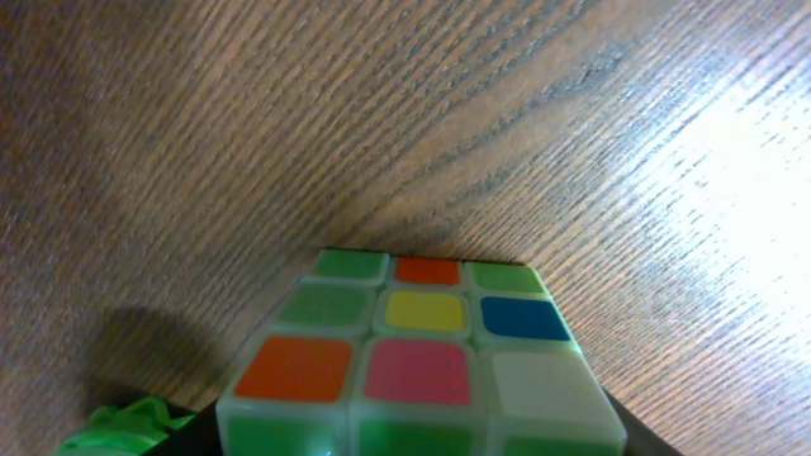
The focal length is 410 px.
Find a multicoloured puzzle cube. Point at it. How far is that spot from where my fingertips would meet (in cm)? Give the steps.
Where the fingertips would meet: pixel (400, 377), depth: about 9.5 cm
Multicoloured puzzle cube: pixel (418, 360), depth: about 6.9 cm
Ahead = object depth - fingertip depth = 6.9 - 9.5 = -2.6 cm
Right of the fingertips: about 0.3 cm
Down from the fingertips: about -1.2 cm
Distance = sqrt(ahead^2 + right^2 + down^2) = sqrt((-2.6)^2 + 0.3^2 + (-1.2)^2) = 2.9 cm
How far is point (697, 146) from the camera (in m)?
0.10
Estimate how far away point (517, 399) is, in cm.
6.2
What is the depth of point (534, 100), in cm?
9.6
